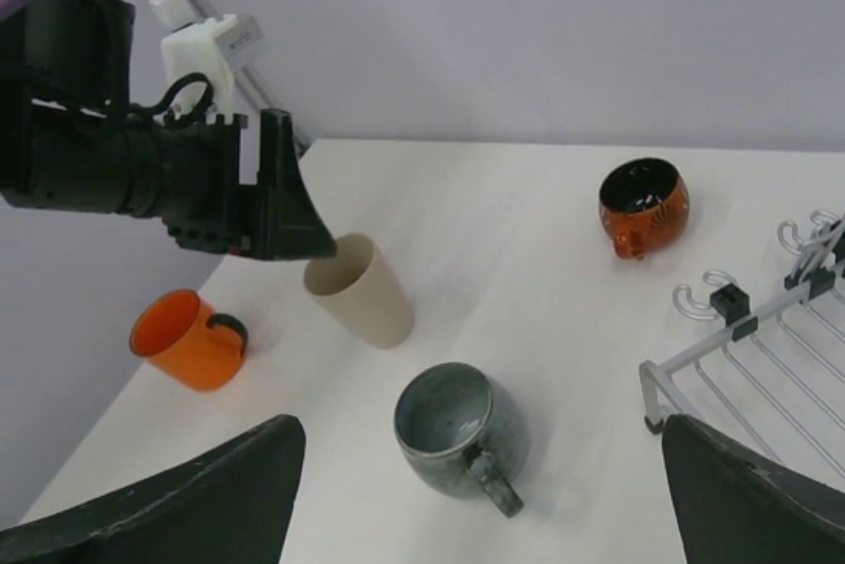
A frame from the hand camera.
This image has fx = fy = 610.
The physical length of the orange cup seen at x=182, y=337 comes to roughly 4.6 inches.
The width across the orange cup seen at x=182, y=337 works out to 3.3 inches.
